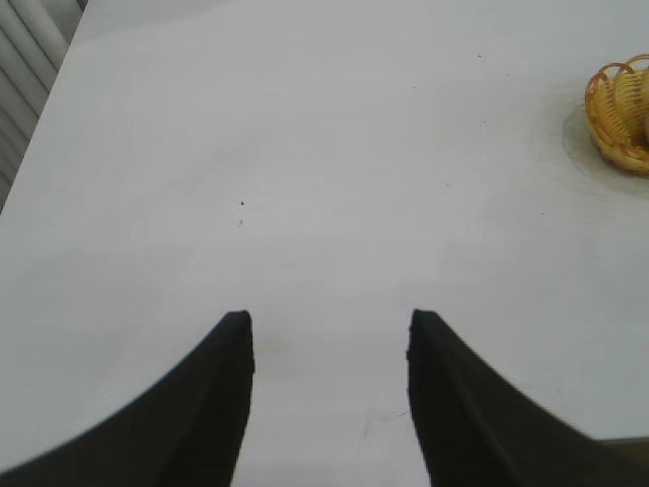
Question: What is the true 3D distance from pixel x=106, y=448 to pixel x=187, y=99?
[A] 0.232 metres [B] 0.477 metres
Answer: [B]

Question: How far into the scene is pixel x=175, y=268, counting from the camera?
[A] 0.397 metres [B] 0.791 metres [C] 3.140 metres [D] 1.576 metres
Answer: [A]

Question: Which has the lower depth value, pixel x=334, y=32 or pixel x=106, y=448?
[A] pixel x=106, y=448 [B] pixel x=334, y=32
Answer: [A]

